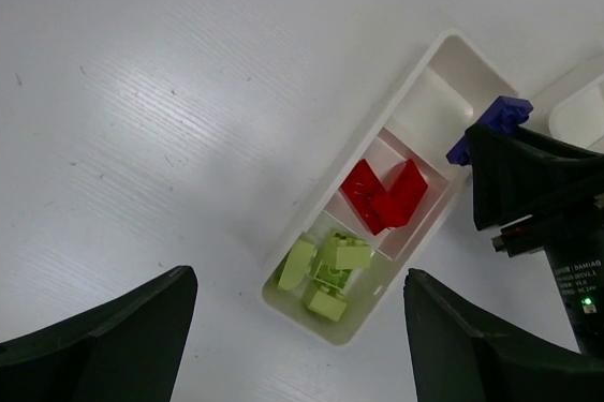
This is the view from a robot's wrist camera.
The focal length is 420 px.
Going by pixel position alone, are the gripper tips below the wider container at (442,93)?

yes

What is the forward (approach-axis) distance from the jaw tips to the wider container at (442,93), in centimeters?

26.7

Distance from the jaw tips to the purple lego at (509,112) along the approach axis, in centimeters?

17.5

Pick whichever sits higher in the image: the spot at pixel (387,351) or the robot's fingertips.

the robot's fingertips

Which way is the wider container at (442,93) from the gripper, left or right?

right

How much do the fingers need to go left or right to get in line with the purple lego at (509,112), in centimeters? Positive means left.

-14.7

